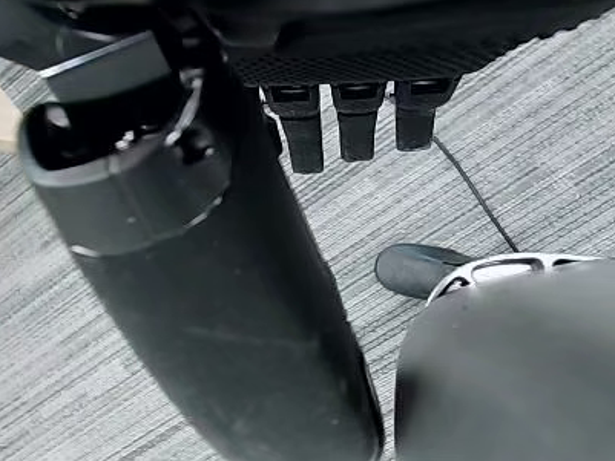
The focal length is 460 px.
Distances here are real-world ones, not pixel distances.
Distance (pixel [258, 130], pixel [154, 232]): 2.2 cm
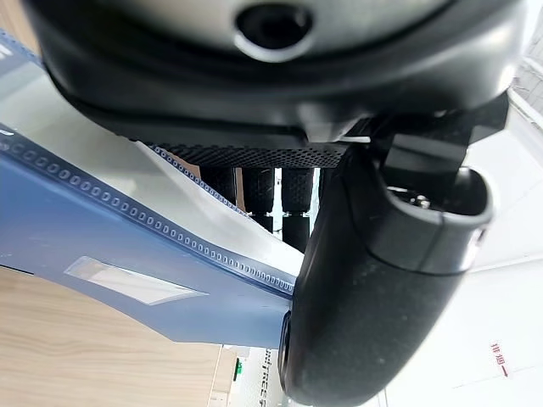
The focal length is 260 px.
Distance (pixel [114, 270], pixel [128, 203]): 4.0 cm
